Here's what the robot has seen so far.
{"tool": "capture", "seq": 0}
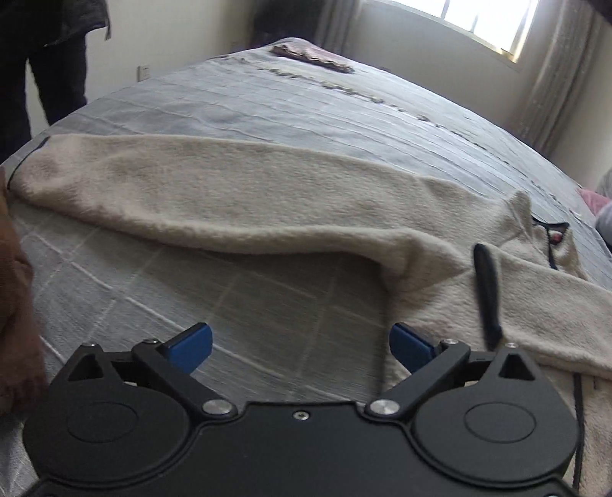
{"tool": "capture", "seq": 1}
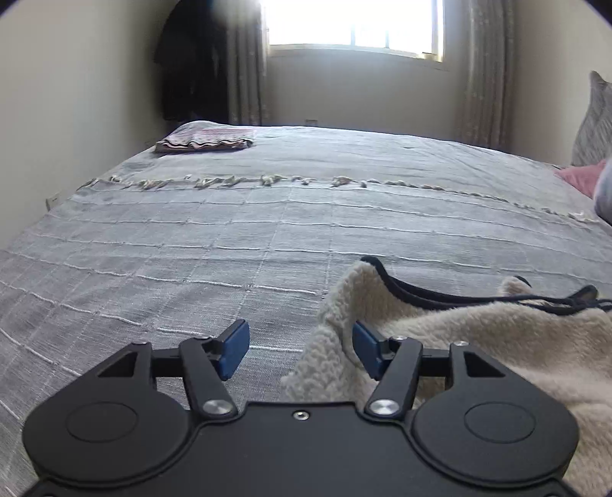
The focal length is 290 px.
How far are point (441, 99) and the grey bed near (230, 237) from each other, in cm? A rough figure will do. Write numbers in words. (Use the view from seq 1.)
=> two hundred eleven centimetres
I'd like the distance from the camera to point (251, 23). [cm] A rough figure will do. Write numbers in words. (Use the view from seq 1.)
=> one hundred forty-two centimetres
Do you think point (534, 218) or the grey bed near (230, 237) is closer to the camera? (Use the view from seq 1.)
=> the grey bed near (230, 237)
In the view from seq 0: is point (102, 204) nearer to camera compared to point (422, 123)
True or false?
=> true
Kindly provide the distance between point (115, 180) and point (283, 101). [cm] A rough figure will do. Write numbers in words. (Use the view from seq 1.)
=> one hundred sixty-six centimetres
